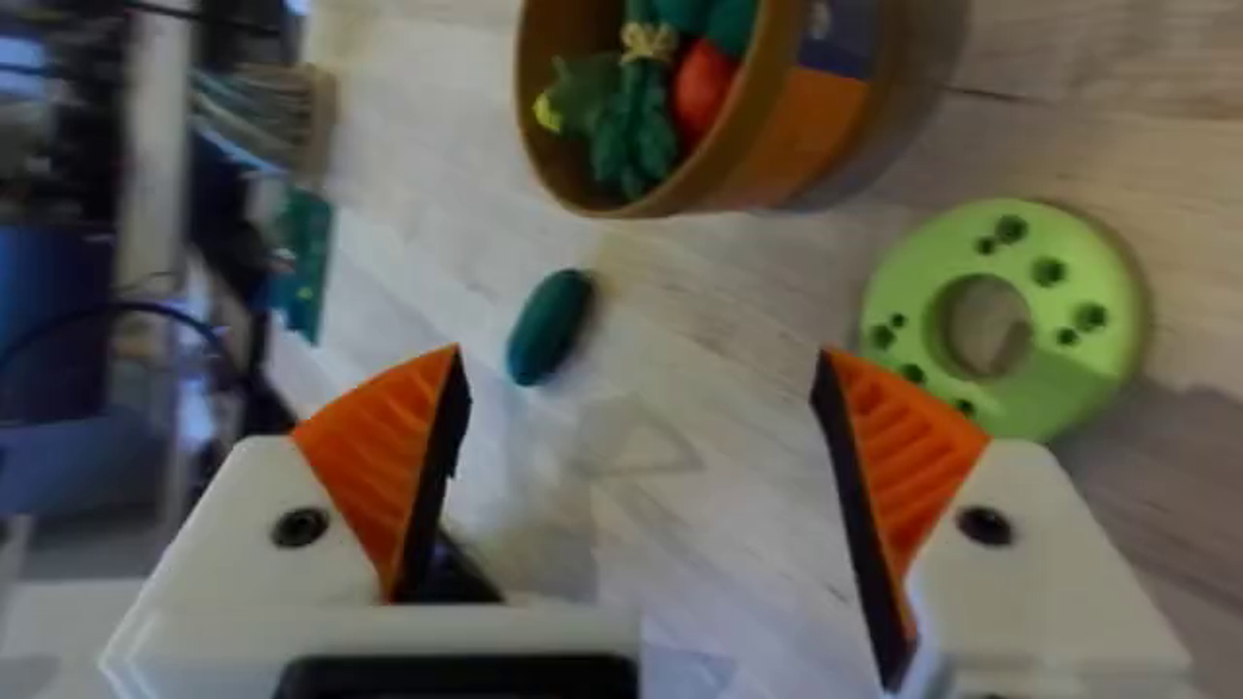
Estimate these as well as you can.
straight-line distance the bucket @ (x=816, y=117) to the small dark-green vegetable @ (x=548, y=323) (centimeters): 22
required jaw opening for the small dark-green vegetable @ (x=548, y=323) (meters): 0.04
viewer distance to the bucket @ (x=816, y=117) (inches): 10
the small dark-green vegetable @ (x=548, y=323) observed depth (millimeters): 428
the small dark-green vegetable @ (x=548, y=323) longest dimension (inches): 3
